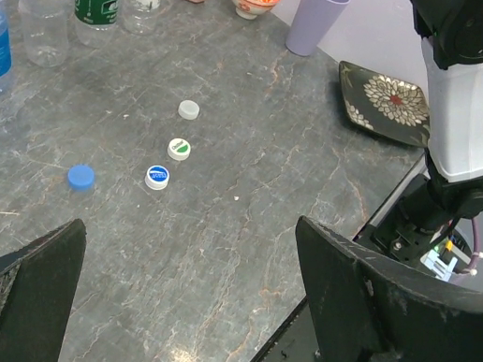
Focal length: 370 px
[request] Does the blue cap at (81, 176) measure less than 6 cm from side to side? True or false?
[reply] True.
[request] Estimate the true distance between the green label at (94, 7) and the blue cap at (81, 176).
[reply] 27.3 cm.
